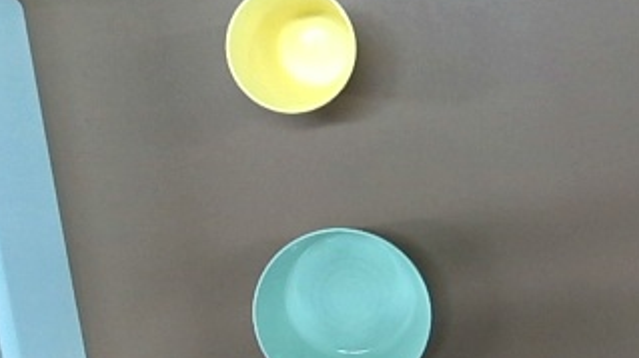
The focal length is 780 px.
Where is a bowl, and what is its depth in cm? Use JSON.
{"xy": [339, 301], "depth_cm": 56.2}
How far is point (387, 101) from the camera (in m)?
0.54
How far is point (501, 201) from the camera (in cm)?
54.9
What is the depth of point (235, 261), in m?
0.56
